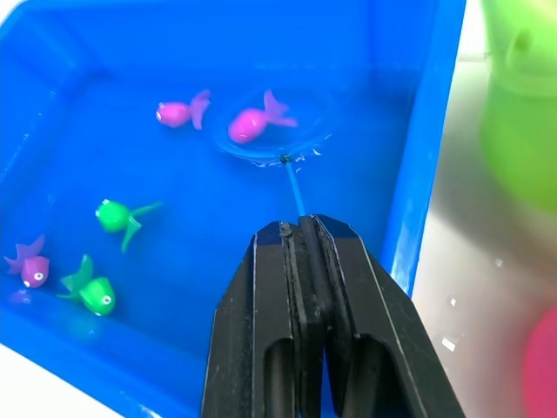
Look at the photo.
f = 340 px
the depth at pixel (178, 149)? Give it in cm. 21.2
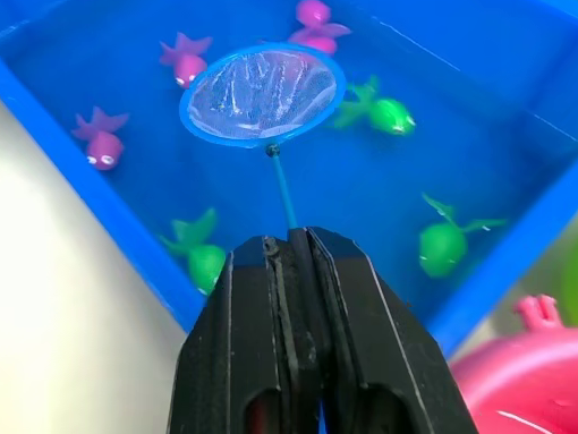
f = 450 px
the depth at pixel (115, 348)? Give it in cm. 19.6
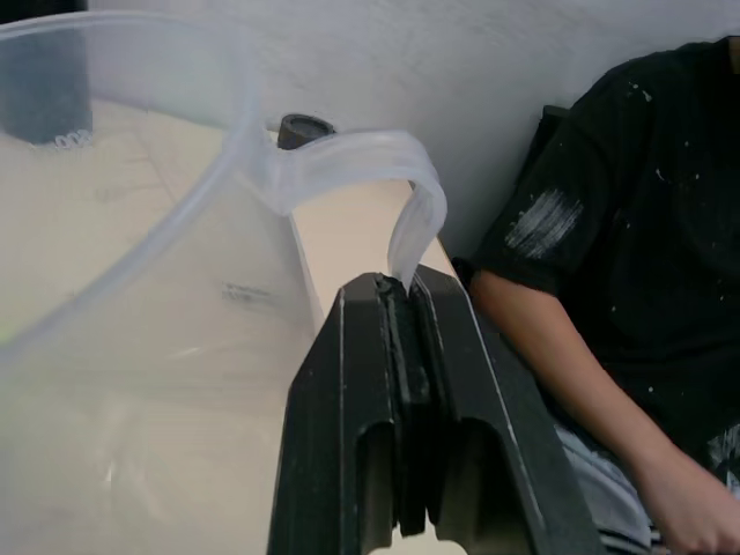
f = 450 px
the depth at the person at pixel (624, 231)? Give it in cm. 55.2
